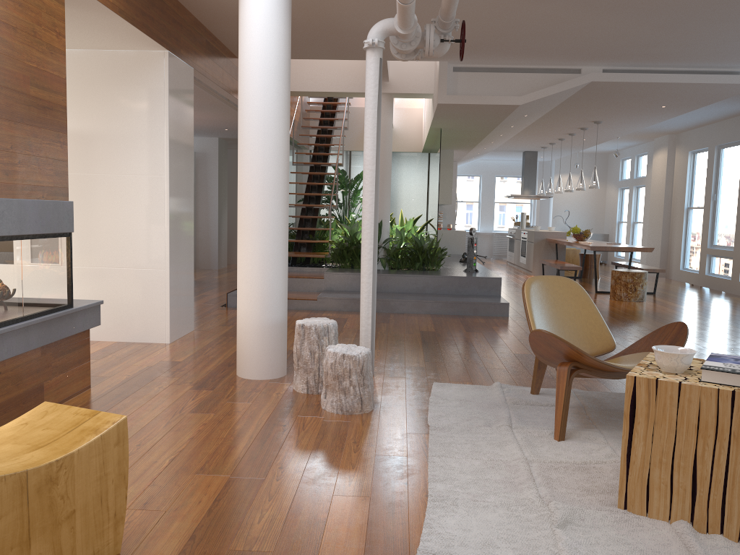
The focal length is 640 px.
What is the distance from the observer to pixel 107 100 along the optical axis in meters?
4.95

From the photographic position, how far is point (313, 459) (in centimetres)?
279

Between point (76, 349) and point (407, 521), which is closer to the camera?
point (407, 521)

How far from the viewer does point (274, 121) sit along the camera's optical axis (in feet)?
13.0

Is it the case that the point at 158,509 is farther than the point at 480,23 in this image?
No

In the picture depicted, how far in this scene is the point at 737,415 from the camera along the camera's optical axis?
83.8 inches

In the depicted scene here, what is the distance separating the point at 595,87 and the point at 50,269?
5.93m

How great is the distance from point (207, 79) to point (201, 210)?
581cm

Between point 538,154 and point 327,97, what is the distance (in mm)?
5559

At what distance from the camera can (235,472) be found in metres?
2.64

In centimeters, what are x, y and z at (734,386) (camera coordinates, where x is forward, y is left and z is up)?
(218, -124, -37)

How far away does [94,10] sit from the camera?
394 centimetres

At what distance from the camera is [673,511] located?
226 cm

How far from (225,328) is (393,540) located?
3994 millimetres

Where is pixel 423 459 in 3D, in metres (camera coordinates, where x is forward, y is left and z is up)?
(2.82, -0.24, -0.80)

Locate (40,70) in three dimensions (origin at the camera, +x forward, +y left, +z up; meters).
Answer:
(3.18, 1.64, 1.03)

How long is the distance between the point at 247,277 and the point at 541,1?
3.05 m

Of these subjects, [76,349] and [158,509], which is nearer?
[158,509]

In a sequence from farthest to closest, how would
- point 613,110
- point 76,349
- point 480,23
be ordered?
point 613,110, point 480,23, point 76,349

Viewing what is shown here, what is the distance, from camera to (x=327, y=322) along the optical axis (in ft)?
12.6

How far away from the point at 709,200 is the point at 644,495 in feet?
32.0

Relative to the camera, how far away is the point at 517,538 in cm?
214

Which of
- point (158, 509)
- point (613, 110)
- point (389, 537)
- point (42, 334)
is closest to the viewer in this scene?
point (389, 537)
